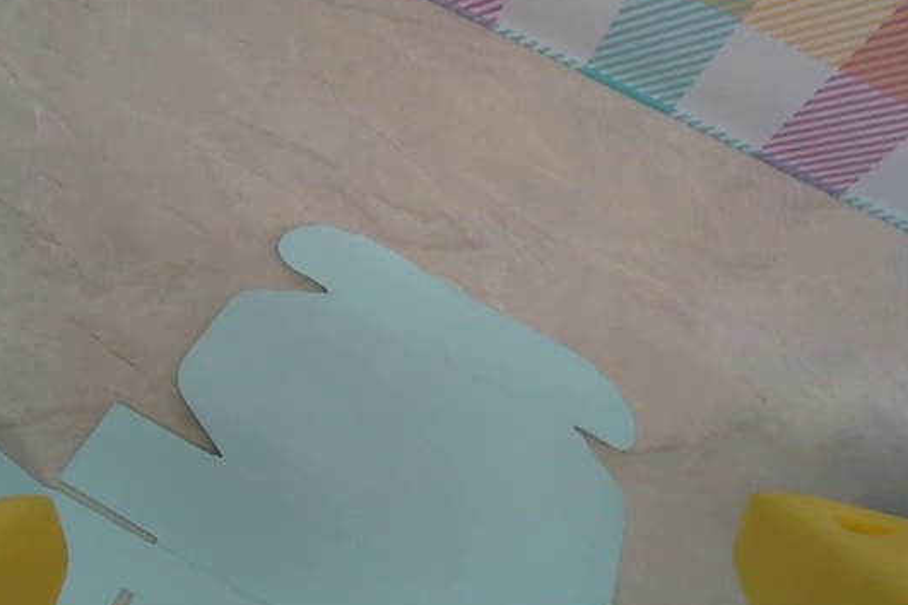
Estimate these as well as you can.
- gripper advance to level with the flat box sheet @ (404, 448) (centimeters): 17
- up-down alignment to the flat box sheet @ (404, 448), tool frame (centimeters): down 13
